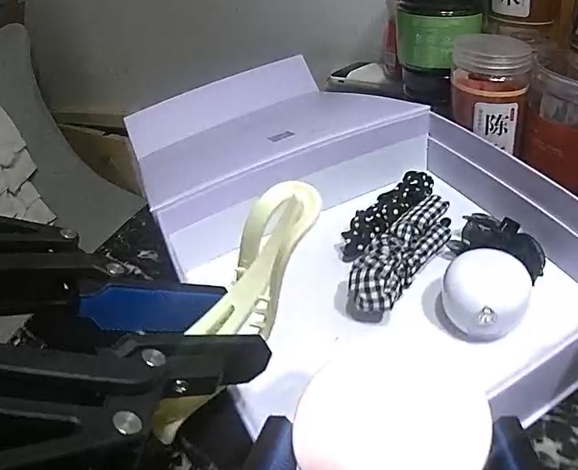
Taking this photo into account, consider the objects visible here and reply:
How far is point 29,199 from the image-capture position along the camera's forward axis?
86.6 centimetres

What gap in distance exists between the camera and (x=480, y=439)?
97 mm

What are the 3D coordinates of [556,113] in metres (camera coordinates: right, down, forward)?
(0.180, -0.091, 0.289)

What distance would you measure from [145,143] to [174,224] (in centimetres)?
23.2

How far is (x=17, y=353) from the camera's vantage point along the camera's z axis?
102 mm

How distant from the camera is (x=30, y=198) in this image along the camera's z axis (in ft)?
2.85

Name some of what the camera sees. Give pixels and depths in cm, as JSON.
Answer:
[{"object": "round white jar", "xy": [390, 447], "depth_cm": 10.2}]

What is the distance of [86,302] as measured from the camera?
5.96 inches

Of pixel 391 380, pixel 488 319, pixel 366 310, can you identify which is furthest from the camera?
pixel 366 310

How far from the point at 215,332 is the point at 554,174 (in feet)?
0.91

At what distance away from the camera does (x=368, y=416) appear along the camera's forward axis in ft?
0.36

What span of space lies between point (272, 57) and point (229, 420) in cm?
52.2

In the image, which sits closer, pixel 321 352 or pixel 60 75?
pixel 321 352

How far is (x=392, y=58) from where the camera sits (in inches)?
18.21

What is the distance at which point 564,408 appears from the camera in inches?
8.18

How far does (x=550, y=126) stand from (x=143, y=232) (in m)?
0.34

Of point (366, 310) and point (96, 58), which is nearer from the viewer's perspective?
point (366, 310)

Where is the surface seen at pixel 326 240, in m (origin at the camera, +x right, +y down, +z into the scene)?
(0.027, 0.004, 0.343)
